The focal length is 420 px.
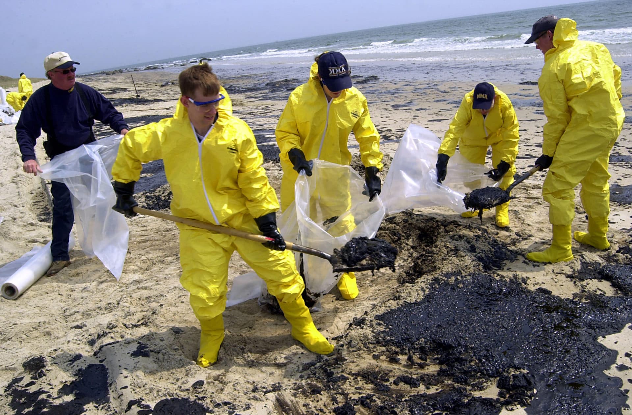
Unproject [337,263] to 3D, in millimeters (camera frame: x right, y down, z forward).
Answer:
(136, 353, 2670)

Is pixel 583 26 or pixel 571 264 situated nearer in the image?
pixel 571 264

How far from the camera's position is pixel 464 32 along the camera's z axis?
33188 millimetres

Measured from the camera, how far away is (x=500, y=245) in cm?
359

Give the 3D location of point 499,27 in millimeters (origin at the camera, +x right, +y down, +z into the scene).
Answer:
(13678, -13384, 31641)

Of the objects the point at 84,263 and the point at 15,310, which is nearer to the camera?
the point at 15,310

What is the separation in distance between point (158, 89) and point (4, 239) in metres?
17.8

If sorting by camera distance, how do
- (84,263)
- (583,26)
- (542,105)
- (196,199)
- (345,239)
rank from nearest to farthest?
(196,199) → (345,239) → (84,263) → (542,105) → (583,26)

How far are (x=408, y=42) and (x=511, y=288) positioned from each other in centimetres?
3436

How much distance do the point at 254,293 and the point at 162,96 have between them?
1571 cm

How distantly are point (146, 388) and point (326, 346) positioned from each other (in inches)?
39.9

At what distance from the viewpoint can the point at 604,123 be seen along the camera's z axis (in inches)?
119

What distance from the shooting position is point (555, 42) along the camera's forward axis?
3109mm

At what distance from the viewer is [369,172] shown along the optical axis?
3104 millimetres

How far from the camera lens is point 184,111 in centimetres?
223

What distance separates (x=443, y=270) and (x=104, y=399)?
2.38 m

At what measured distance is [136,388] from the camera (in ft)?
7.42

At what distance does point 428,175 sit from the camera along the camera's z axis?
13.0ft

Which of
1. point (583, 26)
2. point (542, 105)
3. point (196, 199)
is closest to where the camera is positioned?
point (196, 199)

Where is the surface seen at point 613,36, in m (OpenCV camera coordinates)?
(12.23, -7.02, 17.45)

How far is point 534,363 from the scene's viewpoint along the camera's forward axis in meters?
2.29

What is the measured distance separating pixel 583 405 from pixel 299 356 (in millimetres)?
1465

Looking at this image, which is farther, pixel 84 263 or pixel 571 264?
pixel 84 263
